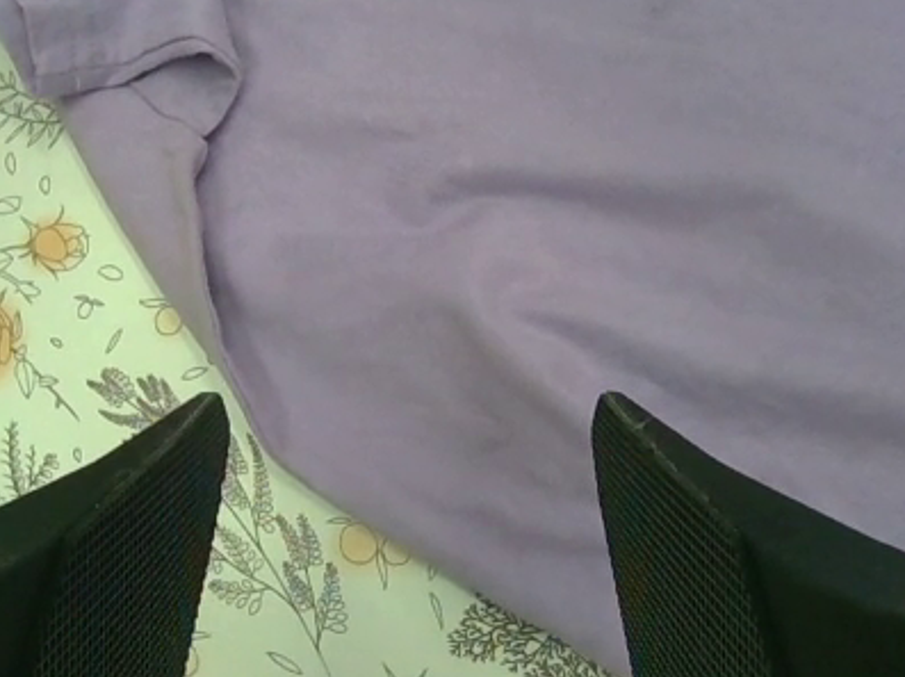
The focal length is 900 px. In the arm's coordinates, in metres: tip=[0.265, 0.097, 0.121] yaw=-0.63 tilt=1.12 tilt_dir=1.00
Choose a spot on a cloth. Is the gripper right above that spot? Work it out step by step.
Cloth: pixel (721, 135)
Spot straight below the gripper: (461, 459)
Gap right in the picture ≈ 0.077 m
Gap up in the picture ≈ 0.091 m
Picture right, in the arm's axes = (cos(yaw), sin(yaw)) = (cos(-0.63), sin(-0.63)) = (0.808, -0.589)
Picture up, in the arm's axes = (-sin(yaw), cos(yaw)) = (0.589, 0.808)
Move = gap right × picture right + gap up × picture up = 0.077 × (0.808, -0.589) + 0.091 × (0.589, 0.808) = (0.116, 0.028) m
Target = tip + move = (0.265, 0.097) + (0.116, 0.028) = (0.381, 0.125) m
Length of the move = √(0.116² + 0.028²) = 0.119 m
Lined up (within 0.02 m)? 0.119 ≥ 0.02, so no
